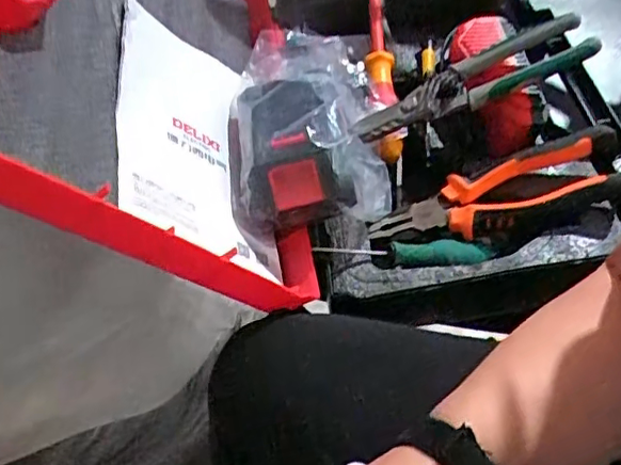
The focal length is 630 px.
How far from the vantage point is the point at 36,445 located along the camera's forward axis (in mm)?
588

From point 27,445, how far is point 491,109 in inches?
19.94

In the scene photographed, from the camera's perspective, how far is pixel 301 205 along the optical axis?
42.9cm

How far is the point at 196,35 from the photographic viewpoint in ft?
1.886

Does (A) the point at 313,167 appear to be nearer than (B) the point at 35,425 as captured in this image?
Yes

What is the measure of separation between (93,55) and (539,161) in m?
0.330

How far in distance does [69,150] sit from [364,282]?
0.218 m

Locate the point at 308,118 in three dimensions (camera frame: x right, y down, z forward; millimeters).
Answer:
(-1, -79, 438)

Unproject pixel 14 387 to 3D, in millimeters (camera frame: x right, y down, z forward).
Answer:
(-252, 132, 532)

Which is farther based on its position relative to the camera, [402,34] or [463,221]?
[402,34]

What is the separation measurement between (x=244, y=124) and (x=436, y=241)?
167 millimetres

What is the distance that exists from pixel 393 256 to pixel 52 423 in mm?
362

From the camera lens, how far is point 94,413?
1.974 feet

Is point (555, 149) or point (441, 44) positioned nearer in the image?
point (555, 149)

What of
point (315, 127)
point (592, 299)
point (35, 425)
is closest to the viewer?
point (592, 299)

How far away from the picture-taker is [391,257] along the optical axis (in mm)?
459

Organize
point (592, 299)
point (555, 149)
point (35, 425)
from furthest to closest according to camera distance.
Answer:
point (35, 425), point (555, 149), point (592, 299)

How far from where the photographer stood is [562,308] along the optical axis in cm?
39.3

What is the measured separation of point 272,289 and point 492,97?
225 millimetres

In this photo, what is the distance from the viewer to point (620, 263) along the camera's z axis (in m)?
0.373

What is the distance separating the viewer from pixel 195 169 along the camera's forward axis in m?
0.448

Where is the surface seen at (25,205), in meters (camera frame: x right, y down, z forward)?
(-0.134, -0.013, 0.294)

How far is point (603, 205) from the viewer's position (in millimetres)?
461
